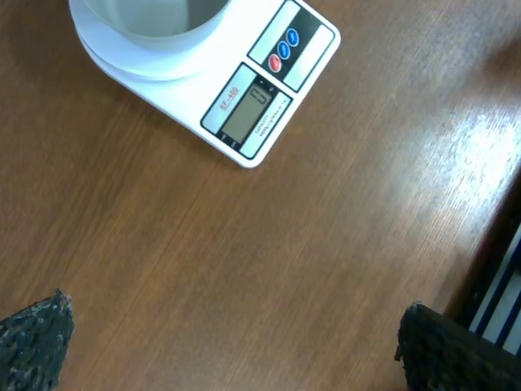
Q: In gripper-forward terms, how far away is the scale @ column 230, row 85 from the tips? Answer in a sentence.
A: In the gripper's forward direction, the gap from the tips to the scale @ column 230, row 85 measures 0.245 meters.
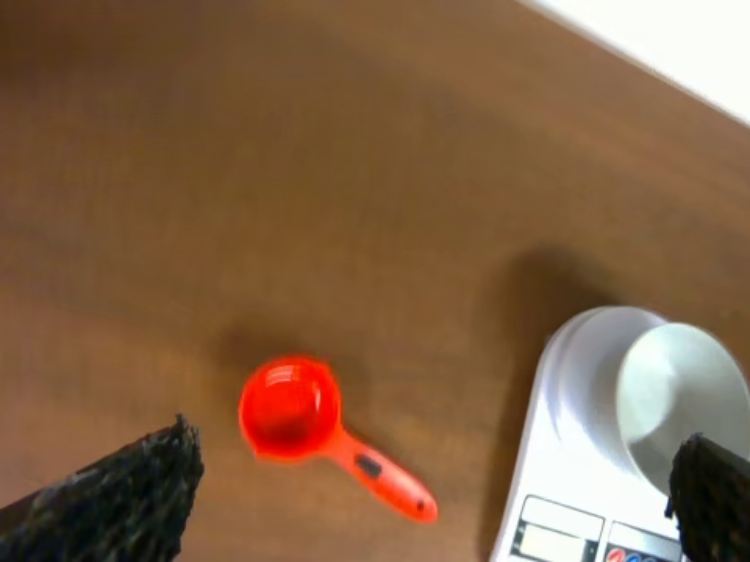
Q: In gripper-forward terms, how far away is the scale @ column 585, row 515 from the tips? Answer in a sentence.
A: In the gripper's forward direction, the gap from the tips to the scale @ column 585, row 515 measures 0.179 meters.
